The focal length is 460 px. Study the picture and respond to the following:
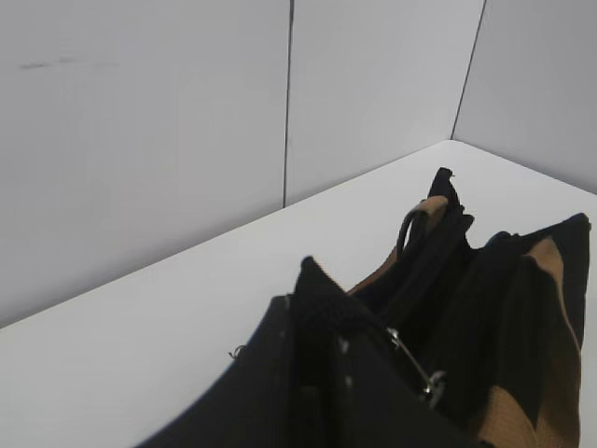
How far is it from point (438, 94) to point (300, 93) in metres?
0.320

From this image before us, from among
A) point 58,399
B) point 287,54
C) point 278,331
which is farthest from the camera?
point 287,54

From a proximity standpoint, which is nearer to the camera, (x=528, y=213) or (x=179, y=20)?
(x=179, y=20)

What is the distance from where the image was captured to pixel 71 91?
15.92 inches

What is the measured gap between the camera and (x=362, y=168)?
0.747 meters

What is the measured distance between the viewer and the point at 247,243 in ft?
1.838

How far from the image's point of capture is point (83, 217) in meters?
0.470

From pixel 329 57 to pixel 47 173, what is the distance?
0.355m

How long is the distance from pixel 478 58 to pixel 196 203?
55.3 centimetres

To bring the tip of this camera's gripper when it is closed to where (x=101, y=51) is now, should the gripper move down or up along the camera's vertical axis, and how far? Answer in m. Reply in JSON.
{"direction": "up", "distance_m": 0.172}

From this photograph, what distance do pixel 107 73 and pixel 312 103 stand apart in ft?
0.883

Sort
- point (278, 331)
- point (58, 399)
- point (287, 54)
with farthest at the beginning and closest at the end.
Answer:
point (287, 54)
point (58, 399)
point (278, 331)

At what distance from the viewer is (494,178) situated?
746 millimetres

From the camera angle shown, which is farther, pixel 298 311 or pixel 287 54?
pixel 287 54

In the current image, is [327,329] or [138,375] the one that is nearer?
[327,329]

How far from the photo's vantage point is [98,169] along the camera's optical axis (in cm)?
45.7

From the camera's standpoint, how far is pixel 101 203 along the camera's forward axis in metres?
0.477

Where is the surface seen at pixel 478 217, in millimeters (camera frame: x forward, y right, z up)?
(642, 248, -9)

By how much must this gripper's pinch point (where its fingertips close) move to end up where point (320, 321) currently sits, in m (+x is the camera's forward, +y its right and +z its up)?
(-0.019, 0.002, 0.008)

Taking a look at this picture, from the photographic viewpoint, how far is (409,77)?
0.717 meters

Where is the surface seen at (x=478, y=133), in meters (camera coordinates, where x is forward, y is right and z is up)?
(0.836, 0.322, 0.140)

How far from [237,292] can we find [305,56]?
295 millimetres

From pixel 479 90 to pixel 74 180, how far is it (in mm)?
670

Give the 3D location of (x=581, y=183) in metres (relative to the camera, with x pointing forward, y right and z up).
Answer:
(0.743, 0.451, 0.045)

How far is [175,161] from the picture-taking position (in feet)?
1.678

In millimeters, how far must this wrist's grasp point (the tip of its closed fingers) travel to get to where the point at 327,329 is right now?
24

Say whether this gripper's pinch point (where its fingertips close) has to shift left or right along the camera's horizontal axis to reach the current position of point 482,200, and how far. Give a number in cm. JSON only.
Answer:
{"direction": "right", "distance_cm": 26.8}
